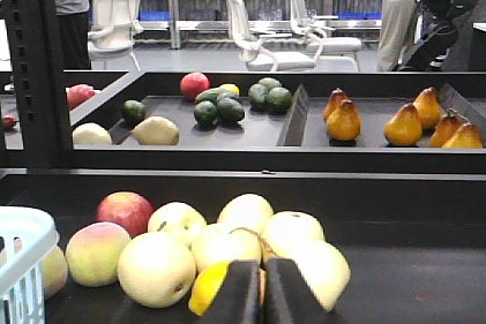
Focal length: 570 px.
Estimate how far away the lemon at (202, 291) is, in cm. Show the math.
Physical span ≈ 5.8 cm
Opposite edges: (193, 311), (218, 261)
Span in pixels = √((218 - 193)² + (311 - 261)²) = 56 px
Depth = focal length × physical span / span in pixels = 570 × 5.8 / 56 = 59.0 cm
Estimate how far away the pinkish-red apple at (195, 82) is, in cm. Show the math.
Physical span ≈ 8.0 cm
Opposite edges: (182, 93), (205, 75)
Span in pixels = √((205 - 182)² + (93 - 75)²) = 29 px
Depth = focal length × physical span / span in pixels = 570 × 8.0 / 29 = 157.2 cm
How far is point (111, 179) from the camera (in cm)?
86.7
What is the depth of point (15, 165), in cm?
98.4
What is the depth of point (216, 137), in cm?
126.3
